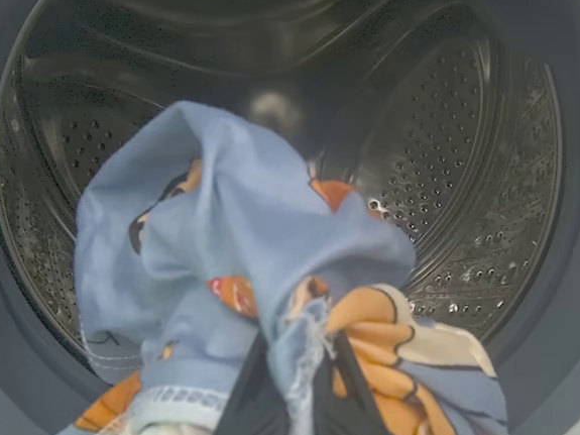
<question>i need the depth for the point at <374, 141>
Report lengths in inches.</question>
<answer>19.2 inches</answer>
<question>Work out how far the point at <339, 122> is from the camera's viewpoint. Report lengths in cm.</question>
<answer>48.0 centimeters</answer>
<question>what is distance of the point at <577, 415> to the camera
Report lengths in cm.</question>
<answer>23.7 centimeters</answer>
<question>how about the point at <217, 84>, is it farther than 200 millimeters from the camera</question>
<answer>Yes</answer>
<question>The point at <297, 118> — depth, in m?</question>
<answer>0.476 meters</answer>
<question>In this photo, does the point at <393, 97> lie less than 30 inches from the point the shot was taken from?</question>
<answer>Yes</answer>
